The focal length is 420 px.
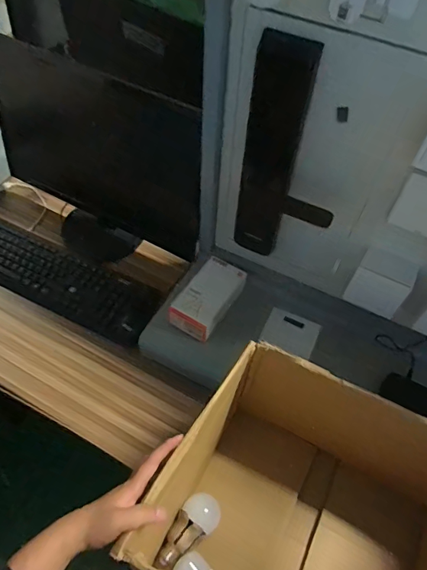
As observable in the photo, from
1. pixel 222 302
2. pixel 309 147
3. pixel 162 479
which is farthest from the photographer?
pixel 222 302

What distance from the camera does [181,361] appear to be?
2.665 feet

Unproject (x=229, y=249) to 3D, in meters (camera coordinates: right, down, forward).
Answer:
(0.033, -0.068, 0.829)

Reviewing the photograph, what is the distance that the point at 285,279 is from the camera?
0.826 meters

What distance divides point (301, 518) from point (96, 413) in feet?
1.418

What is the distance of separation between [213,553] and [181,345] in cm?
35.6

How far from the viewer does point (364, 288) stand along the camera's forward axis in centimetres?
71.5

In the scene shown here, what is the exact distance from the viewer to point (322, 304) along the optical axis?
0.820 meters

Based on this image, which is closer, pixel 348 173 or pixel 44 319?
pixel 348 173

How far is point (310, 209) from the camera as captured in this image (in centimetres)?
63.3

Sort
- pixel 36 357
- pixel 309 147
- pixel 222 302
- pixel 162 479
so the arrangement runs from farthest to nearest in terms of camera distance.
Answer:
1. pixel 36 357
2. pixel 222 302
3. pixel 309 147
4. pixel 162 479

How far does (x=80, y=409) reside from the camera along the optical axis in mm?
841

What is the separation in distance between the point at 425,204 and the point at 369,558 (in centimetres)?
53.0

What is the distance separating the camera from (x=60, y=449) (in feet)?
4.908

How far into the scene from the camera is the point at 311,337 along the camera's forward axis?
816 mm

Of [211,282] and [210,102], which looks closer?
[210,102]

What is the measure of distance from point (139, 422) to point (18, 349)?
1.090 feet

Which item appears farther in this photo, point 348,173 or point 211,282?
point 211,282

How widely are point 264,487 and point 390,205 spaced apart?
0.500 meters

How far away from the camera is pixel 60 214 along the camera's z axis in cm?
106.7

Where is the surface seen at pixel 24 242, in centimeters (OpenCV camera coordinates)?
(-44.0, -9.5, 98.0)

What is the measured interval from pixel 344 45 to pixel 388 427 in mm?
590

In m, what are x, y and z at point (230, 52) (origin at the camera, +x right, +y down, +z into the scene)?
(0.023, -0.310, 0.581)
